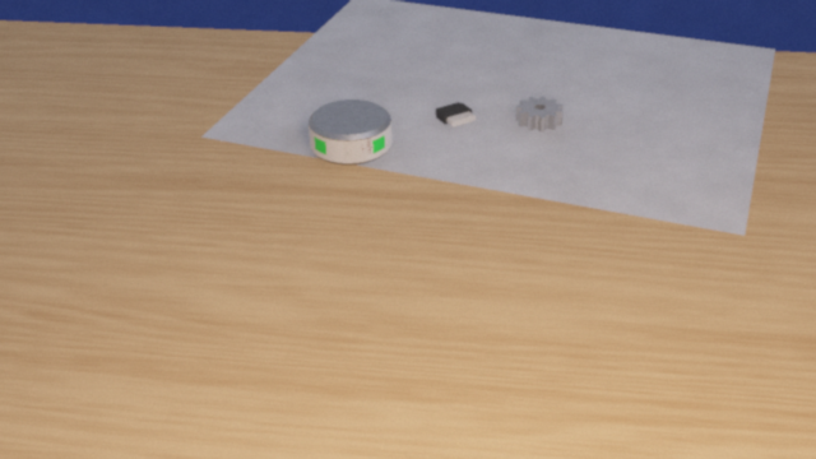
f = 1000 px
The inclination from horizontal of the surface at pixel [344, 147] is 89 deg.
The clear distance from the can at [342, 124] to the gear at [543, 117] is 5.5 in.
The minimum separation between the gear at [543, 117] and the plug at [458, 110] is 1.7 in.
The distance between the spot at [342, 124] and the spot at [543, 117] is 8.4 in.
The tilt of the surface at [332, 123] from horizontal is 0 deg.
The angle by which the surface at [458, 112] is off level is 5 deg.
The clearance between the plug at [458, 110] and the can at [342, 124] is 2.6 in.
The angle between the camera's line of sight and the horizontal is 34 deg.
